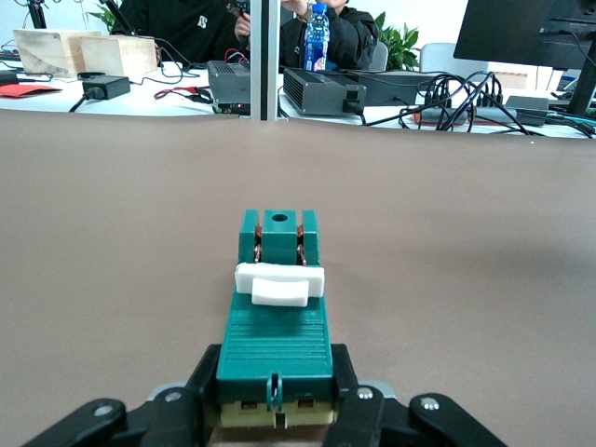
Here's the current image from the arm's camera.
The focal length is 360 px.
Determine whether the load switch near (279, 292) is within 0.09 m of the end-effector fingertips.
Yes.
